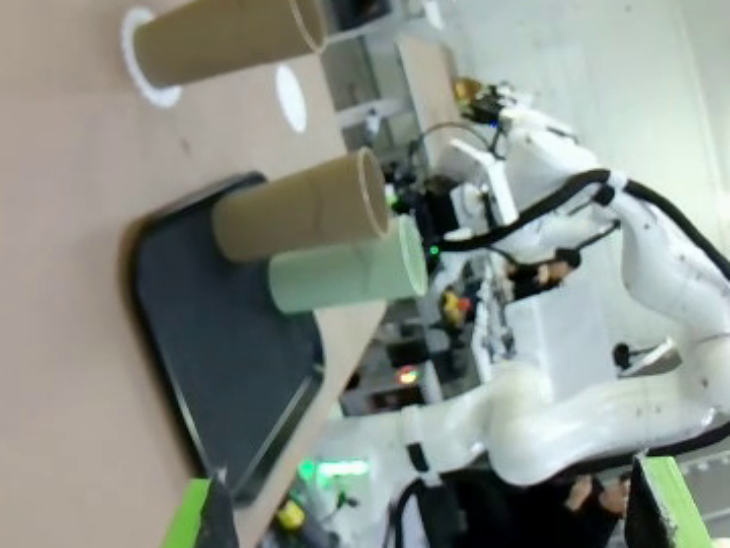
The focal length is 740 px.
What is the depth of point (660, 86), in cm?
501.5
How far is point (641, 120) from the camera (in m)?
5.085
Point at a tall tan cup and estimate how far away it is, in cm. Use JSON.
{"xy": [266, 19], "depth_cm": 59.1}
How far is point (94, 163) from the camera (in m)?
0.539
